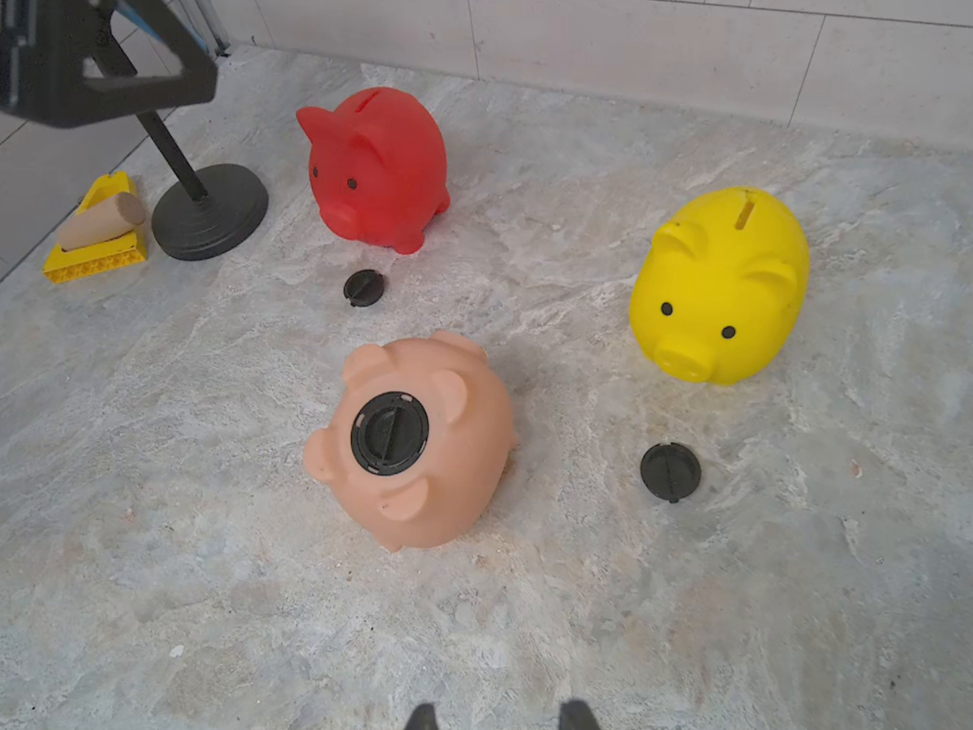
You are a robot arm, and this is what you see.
(1) If the peach-pink piggy bank at x=407, y=456 were moved slightly rightward in the frame, would it get farther from the yellow piggy bank at x=720, y=286 in the image?
Solution: no
(2) If this photo were flipped top-to-bottom, which side of the yellow piggy bank at x=720, y=286 would the peach-pink piggy bank at x=407, y=456 be on: left or right?
Solution: left
(3) If y increases upward from the bottom of the image, is the y of the peach-pink piggy bank at x=407, y=456 minus the y of the red piggy bank at x=375, y=141 positive or negative?
Solution: negative
(4) In OpenGL-style texture coordinates with v = 0 at the bottom of the image, which has the smaller v, the yellow piggy bank at x=720, y=286 or the peach-pink piggy bank at x=407, y=456?
Solution: the peach-pink piggy bank
